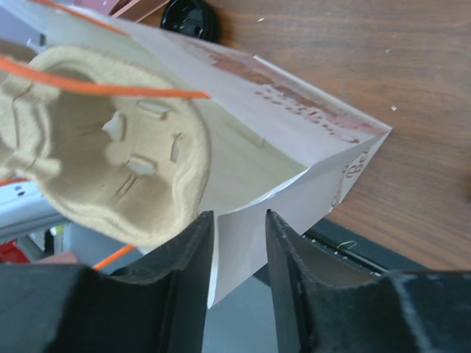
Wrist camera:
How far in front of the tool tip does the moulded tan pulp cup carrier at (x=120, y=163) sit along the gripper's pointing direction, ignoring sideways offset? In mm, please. Looks like 50 mm.
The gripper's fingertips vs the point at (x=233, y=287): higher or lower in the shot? In the shot, the gripper's fingertips appear higher than the point at (x=233, y=287).
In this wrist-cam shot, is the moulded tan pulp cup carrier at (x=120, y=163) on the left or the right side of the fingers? Left, that's it.
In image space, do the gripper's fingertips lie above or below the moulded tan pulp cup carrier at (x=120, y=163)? In the camera image, the gripper's fingertips are below the moulded tan pulp cup carrier at (x=120, y=163).
